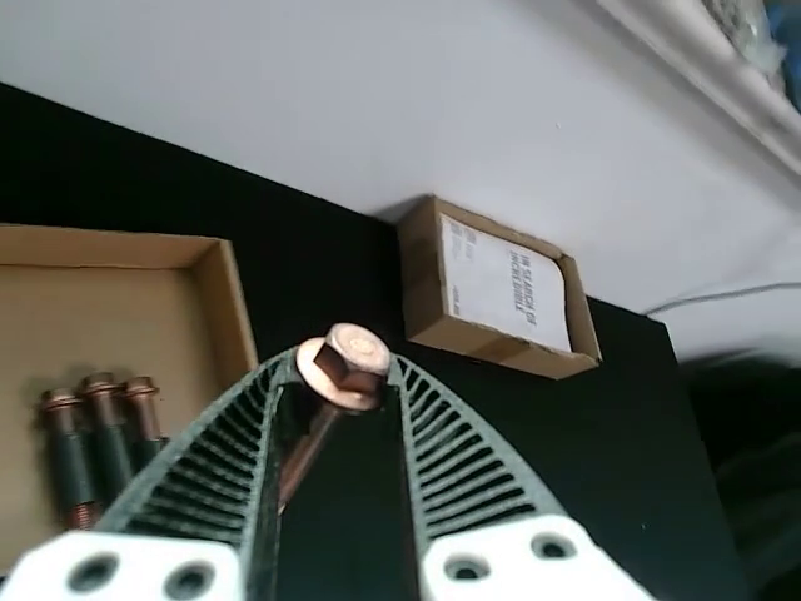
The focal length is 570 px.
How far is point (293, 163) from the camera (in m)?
0.40
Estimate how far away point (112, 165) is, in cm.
34.7
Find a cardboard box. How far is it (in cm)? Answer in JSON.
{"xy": [432, 326], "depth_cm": 42.6}
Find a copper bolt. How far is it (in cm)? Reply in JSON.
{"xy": [140, 388], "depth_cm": 28.7}
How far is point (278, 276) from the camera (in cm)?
38.5
